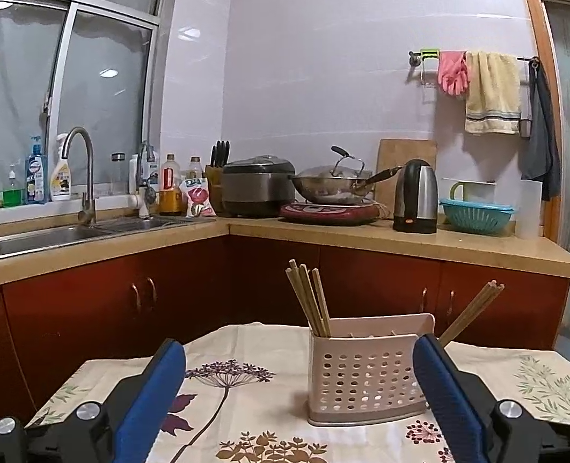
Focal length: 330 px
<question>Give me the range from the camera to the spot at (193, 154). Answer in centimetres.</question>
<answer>I'd estimate 171.5 centimetres.</answer>
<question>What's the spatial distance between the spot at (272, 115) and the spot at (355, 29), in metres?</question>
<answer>Roughly 0.640 metres.</answer>
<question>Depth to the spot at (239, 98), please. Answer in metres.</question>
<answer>Its depth is about 1.798 metres.</answer>
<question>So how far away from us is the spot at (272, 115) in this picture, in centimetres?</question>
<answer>168.9 centimetres or so.</answer>
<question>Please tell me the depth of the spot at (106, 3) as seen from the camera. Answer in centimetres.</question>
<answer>118.9 centimetres.</answer>
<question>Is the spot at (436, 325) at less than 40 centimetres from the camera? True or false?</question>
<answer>False.</answer>
